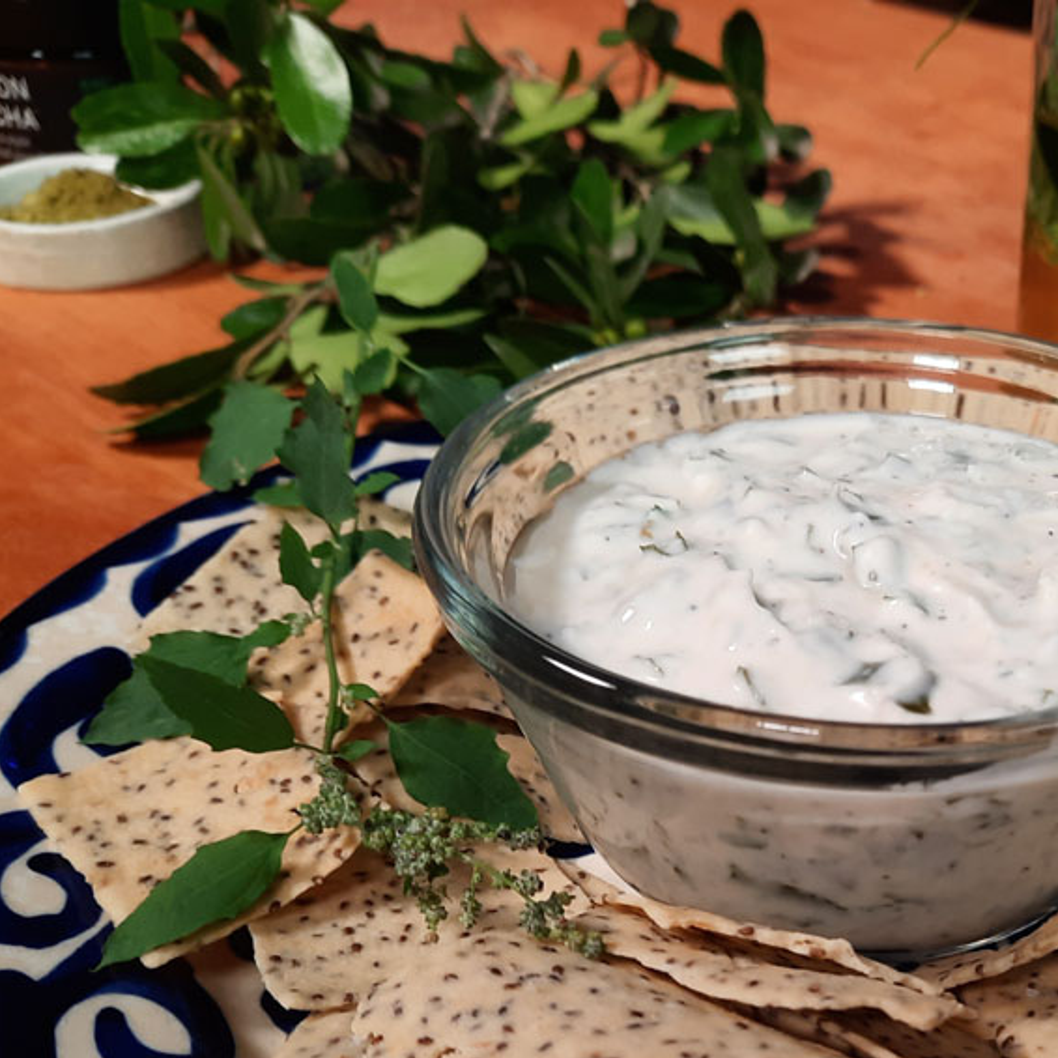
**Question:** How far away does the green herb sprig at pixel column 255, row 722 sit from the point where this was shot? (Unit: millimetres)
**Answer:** 335 millimetres

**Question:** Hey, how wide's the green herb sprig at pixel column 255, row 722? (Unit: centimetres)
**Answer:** 5.8 centimetres

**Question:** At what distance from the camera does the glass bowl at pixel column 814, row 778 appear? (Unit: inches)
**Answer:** 12.6 inches

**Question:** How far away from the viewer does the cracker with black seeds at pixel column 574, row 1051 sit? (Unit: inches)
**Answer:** 11.9 inches

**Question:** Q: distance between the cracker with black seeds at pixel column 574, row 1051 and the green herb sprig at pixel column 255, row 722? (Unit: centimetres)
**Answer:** 7.2 centimetres

